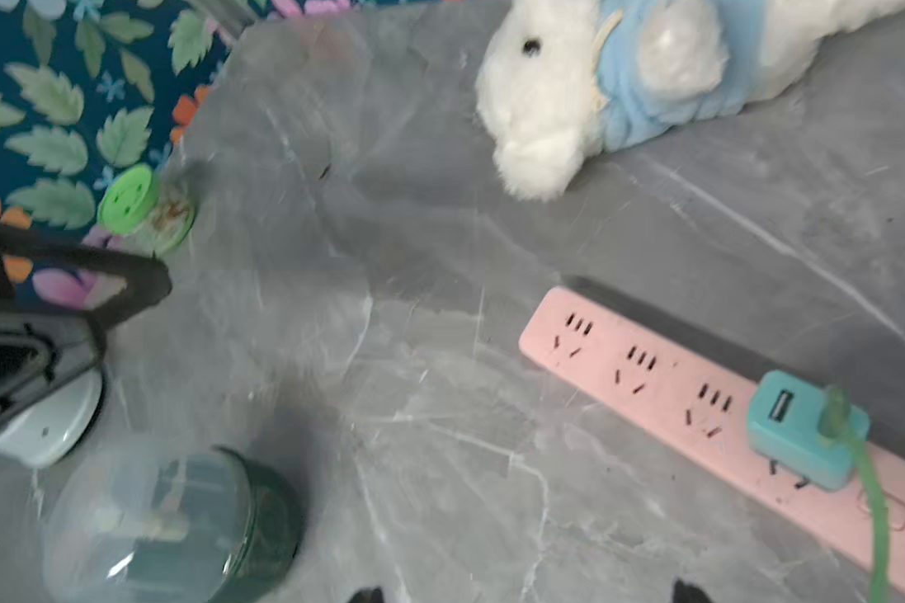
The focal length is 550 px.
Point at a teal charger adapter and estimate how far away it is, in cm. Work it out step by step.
Location: (790, 441)
Opposite edges: (785, 466), (825, 393)
Size in pixels = √((825 − 785)² + (466 − 393)²) = 83 px
Actual size ≈ 3.0 cm
Depth = focal length × actual size / size in pixels = 550 × 3.0 / 83 = 19.9 cm
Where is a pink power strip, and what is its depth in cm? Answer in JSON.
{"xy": [680, 396], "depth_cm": 28.0}
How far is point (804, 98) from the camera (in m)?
0.351
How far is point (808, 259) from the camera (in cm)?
31.1
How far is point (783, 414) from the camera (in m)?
0.216
